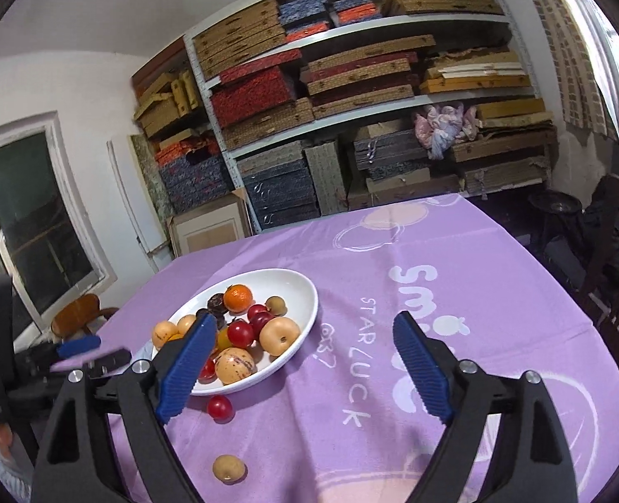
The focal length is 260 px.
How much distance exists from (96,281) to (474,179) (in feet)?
7.24

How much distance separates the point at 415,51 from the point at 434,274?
1333 mm

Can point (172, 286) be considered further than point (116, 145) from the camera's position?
No

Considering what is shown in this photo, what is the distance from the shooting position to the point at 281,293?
0.40 meters

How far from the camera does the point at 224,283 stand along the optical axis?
1.457ft

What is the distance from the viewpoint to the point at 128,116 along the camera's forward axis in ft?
4.31

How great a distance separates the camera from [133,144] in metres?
1.35

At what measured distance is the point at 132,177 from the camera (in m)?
1.36

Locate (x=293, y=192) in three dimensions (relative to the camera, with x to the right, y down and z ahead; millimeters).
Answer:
(-89, -339, 1427)

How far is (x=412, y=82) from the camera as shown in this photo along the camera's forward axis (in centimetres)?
102.0

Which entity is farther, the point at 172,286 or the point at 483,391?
the point at 172,286

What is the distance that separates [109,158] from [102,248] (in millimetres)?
600

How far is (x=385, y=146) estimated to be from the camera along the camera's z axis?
1194 mm

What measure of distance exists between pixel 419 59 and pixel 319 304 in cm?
145.4

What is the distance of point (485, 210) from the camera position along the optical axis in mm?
1141

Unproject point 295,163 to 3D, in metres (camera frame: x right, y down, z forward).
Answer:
(-0.077, -0.477, 1.323)

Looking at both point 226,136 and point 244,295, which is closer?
point 244,295

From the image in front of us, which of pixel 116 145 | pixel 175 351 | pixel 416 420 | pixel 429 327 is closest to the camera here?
pixel 175 351

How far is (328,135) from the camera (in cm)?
135.5

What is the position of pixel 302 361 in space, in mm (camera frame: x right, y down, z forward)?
(-7, 124, 268)

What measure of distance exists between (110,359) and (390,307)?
31.9cm

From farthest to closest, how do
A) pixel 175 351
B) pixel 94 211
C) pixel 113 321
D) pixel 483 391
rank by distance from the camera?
1. pixel 94 211
2. pixel 113 321
3. pixel 175 351
4. pixel 483 391

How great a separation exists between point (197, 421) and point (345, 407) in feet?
0.55
